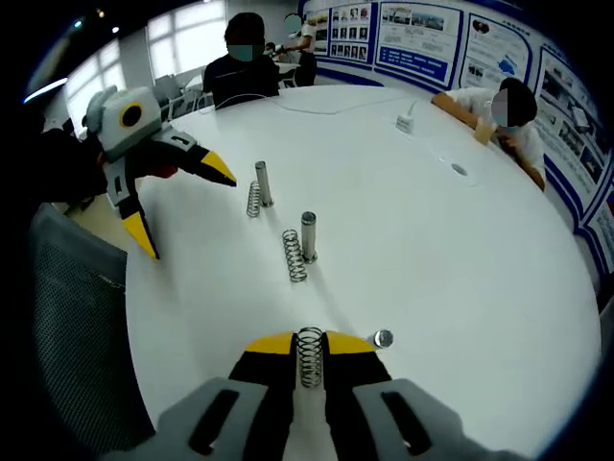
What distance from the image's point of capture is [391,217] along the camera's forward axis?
231 mm

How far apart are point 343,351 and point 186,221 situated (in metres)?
0.237

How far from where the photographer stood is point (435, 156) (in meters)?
0.344

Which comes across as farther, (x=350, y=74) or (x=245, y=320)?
(x=350, y=74)

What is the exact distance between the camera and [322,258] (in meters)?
0.197

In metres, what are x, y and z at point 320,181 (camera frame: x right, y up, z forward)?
(0.014, 0.075, 0.268)

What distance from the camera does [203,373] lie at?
4.89 inches

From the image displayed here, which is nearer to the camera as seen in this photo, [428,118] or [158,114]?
[158,114]

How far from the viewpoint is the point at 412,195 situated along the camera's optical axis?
10.19 inches

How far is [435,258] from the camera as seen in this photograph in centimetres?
19.7

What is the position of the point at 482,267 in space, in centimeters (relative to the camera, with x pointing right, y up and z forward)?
(21.9, -3.9, 18.7)

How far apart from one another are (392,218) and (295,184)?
13.4cm

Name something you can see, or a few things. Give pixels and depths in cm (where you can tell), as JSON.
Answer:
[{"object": "spring", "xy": [309, 357]}, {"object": "end pin", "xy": [383, 339], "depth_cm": 9.9}]

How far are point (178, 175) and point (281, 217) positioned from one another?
226mm

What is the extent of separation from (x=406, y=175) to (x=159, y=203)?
39.3cm

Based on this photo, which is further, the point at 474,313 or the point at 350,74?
the point at 350,74

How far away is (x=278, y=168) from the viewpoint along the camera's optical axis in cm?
28.8

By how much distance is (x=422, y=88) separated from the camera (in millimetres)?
1579
